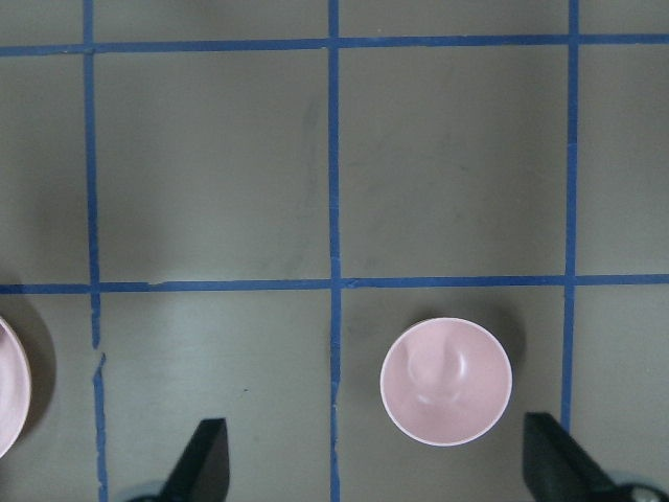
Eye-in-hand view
[INFO] nearer item, the spot at (56, 150) vs the spot at (545, 458): spot at (545, 458)
[INFO] the spot at (226, 289) depth (from camera) (inches): 19.3
[INFO] viewer distance to the spot at (536, 31) (inches): 18.6
[INFO] the spot at (642, 373) camera distance (inches): 19.5
